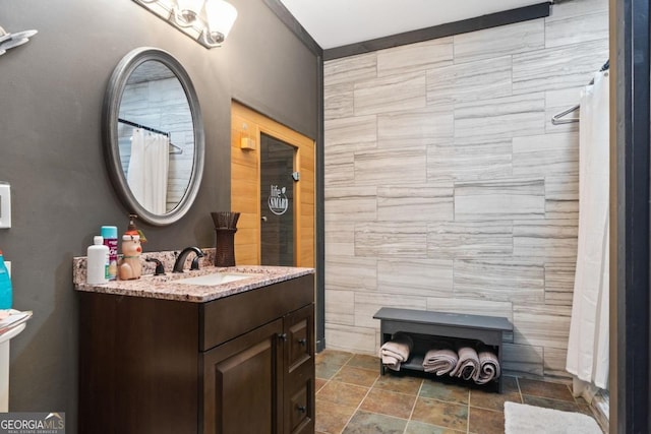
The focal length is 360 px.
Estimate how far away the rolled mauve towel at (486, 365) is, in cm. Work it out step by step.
Endpoints: (484, 351), (484, 384)
True size ~ 21.9 cm
Size in the image = 384 - 351 = 33 px
Depth = focal length * true size / size in the image = 360 * 21.9 / 33 = 238.9 cm
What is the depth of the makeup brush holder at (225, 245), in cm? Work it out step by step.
Endpoints: (225, 228), (224, 267)
True size ~ 20.0 cm
Size in the image = sqrt((225 - 224)**2 + (267 - 228)**2) = 39 px
Depth = focal length * true size / size in the image = 360 * 20.0 / 39 = 184.6 cm
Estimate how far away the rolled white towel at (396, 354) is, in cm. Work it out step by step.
Endpoints: (397, 333), (397, 371)
True size ~ 27.6 cm
Size in the image = 371 - 333 = 38 px
Depth = focal length * true size / size in the image = 360 * 27.6 / 38 = 261.5 cm
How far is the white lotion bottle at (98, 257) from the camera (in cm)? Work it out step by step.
Endpoints: (98, 235), (97, 284)
True size ~ 17.4 cm
Size in the image = sqrt((98 - 97)**2 + (284 - 235)**2) = 49 px
Depth = focal length * true size / size in the image = 360 * 17.4 / 49 = 127.8 cm
